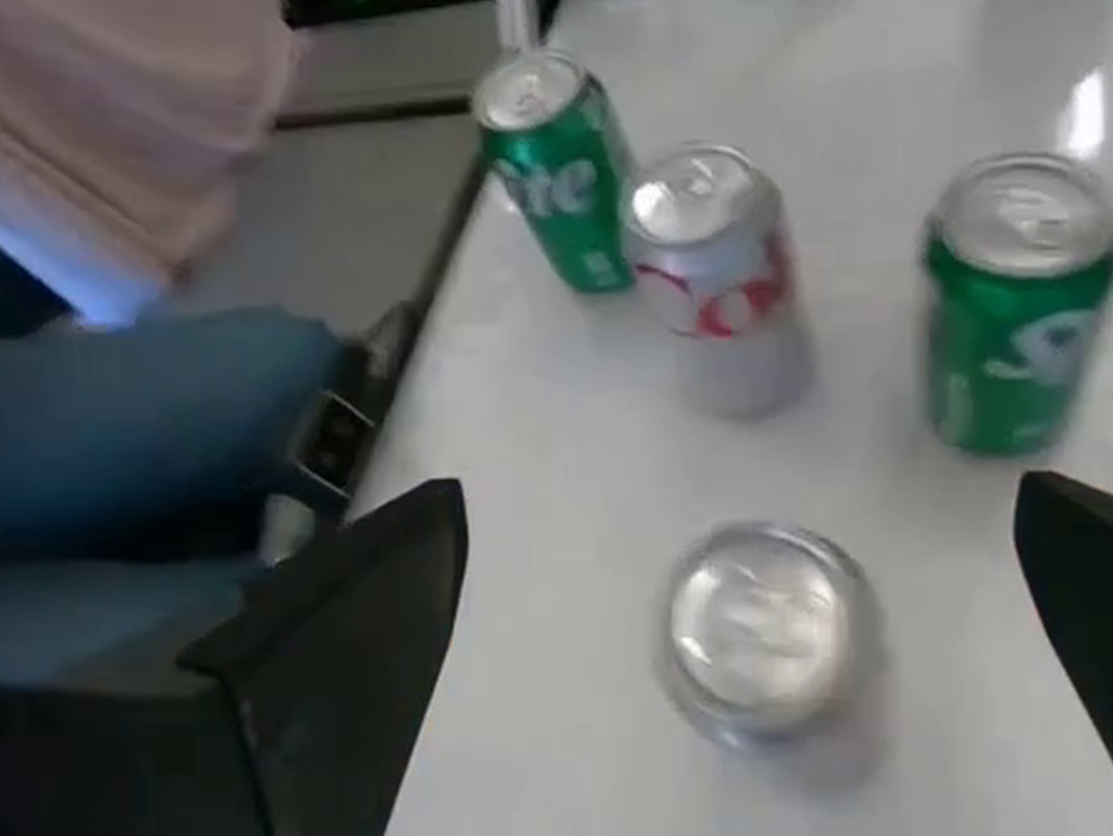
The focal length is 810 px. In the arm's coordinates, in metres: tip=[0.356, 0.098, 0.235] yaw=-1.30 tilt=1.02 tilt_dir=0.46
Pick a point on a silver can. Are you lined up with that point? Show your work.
Silver can: pixel (764, 626)
Where the gripper would land, going straight down: (878, 801)
Offset right in the image ≈ -0.016 m
Offset up in the image ≈ 0.023 m
Image right, in the arm's axes = (cos(yaw), sin(yaw)) = (cos(-1.30), sin(-1.30)) = (0.267, -0.964)
Image up, in the arm's axes = (-sin(yaw), cos(yaw)) = (0.964, 0.267)
Move = offset right * image right + offset up * image up = -0.016 * (0.267, -0.964) + 0.023 * (0.964, 0.267) = (0.018, 0.022) m
Goal = tip + move = (0.356, 0.098) + (0.018, 0.022) = (0.374, 0.120) m
Distance to move = sqrt(0.018^2 + 0.022^2) = 0.028 m
Lined up (within 0.02 m)? 0.028 >= 0.02, so no
